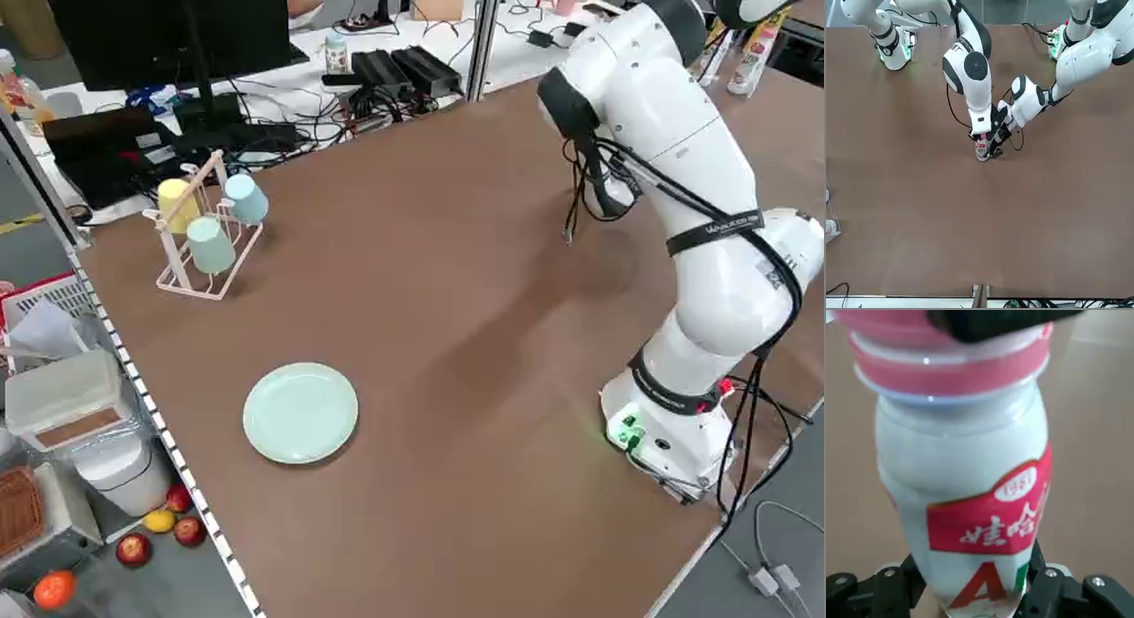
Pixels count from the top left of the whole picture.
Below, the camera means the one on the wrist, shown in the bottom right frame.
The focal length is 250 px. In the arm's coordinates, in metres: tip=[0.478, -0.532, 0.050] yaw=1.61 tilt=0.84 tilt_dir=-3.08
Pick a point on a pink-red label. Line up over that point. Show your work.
Pink-red label: pixel (992, 515)
Going straight down, the gripper lands at: (985, 574)
Offset right in the image: about 0.012 m
Offset up in the image: about -0.031 m (as if seen from straight overhead; perspective puts the point's pixel above the landing spot)
Image right, in the arm's axes = (cos(yaw), sin(yaw)) = (cos(1.61), sin(1.61)) = (-0.039, 0.999)
Image up, in the arm's axes = (-sin(yaw), cos(yaw)) = (-0.999, -0.039)
Move = offset right * image right + offset up * image up = 0.012 * (-0.039, 0.999) + (-0.031) * (-0.999, -0.039) = (0.031, 0.013) m
Goal = tip + move = (0.478, -0.532) + (0.031, 0.013) = (0.509, -0.519) m
Distance to move = sqrt(0.031^2 + 0.013^2) = 0.034 m
Lined up before the move (within 0.02 m)? 0.034 >= 0.02, so no
